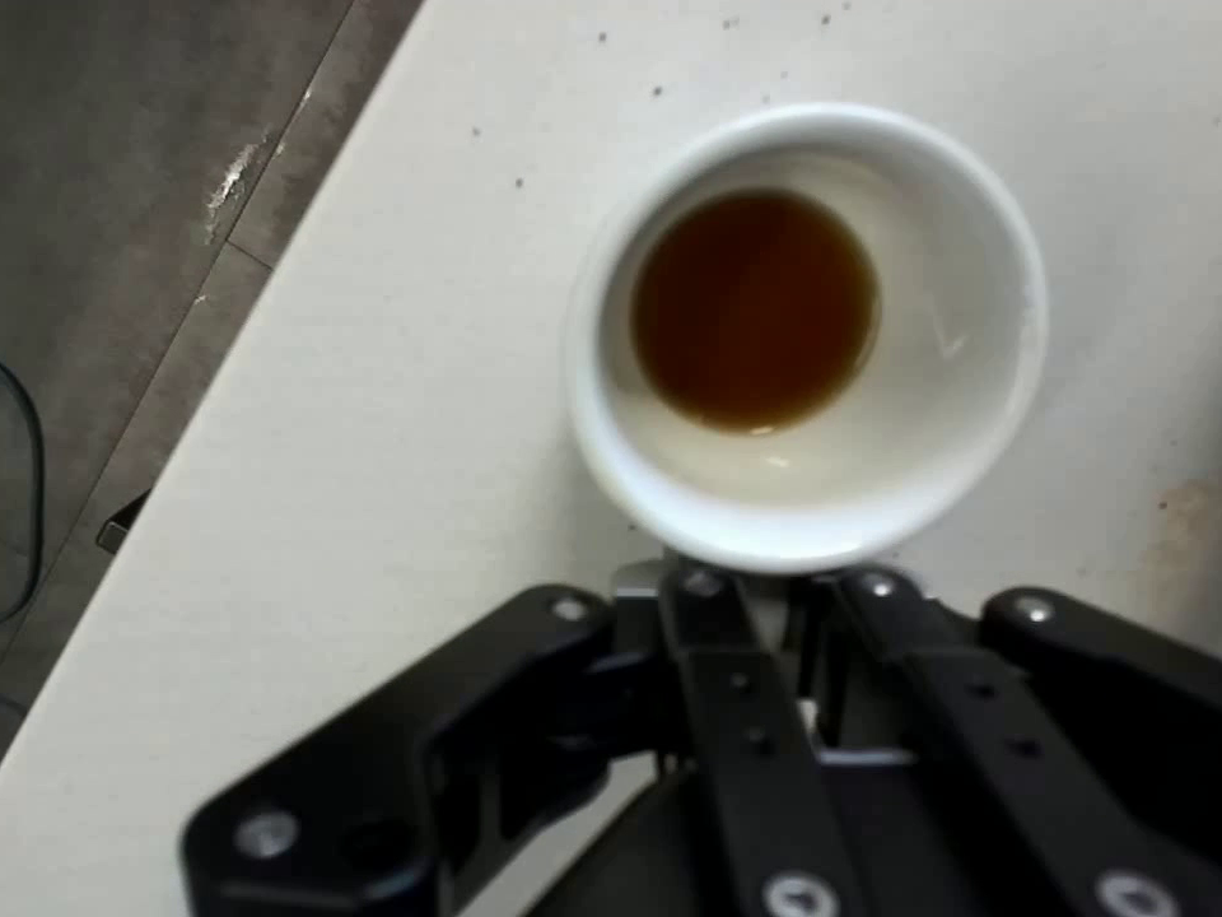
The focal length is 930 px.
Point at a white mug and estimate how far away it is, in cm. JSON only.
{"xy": [791, 501], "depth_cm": 14.8}
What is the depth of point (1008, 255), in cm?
12.5
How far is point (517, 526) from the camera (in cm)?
18.2
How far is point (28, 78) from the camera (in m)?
0.954
